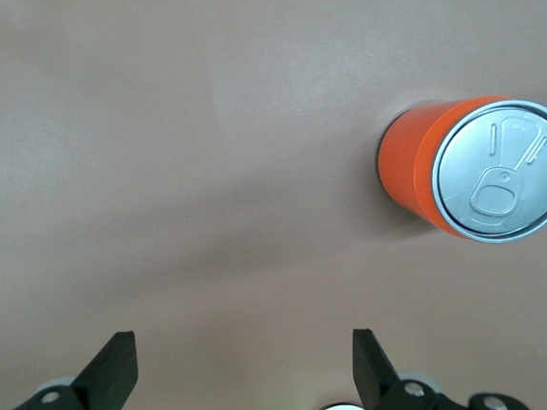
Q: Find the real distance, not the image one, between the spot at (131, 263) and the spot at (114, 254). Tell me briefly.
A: Approximately 3.4 cm.
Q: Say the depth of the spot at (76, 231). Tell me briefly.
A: I'd estimate 65.3 cm.
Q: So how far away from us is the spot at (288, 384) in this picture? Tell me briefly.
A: 71.8 cm from the camera.
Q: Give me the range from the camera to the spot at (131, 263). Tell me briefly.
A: It's about 66.6 cm away.
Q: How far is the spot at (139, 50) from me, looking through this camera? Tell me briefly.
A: 58.5 cm or so.
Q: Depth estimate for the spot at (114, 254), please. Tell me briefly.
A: It's roughly 66.2 cm from the lens.
